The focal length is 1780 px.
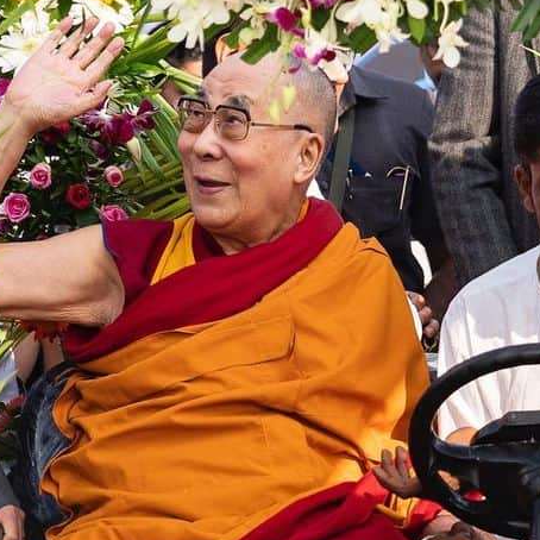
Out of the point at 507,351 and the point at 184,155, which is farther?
the point at 184,155

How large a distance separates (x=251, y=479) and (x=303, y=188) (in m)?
0.74

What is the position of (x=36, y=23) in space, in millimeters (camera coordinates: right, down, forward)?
(-594, -627, 4527)

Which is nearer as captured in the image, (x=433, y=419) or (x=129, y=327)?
(x=433, y=419)

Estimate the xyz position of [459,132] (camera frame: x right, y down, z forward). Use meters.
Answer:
(0.49, -0.35, 4.58)

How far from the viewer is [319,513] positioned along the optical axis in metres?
3.53

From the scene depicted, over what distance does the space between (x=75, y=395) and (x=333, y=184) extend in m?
1.60

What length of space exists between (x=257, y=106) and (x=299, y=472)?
82cm

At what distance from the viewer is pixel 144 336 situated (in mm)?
3853

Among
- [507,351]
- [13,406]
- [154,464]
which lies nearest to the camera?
[507,351]

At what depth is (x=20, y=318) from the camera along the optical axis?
3900 mm

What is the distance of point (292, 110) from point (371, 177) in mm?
1504

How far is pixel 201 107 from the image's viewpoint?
3925 millimetres

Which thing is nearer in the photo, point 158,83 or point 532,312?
point 532,312

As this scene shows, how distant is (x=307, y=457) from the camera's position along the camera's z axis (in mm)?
3652

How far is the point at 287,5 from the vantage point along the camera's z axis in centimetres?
288

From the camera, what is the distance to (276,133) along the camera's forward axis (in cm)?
392

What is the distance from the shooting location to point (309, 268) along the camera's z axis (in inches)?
154

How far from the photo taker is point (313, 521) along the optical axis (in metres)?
3.49

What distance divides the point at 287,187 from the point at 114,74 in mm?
657

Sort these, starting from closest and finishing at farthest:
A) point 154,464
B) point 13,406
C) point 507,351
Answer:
point 507,351
point 154,464
point 13,406

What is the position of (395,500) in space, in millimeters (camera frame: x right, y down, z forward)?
(254, 466, 3631)

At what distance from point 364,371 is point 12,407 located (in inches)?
41.2
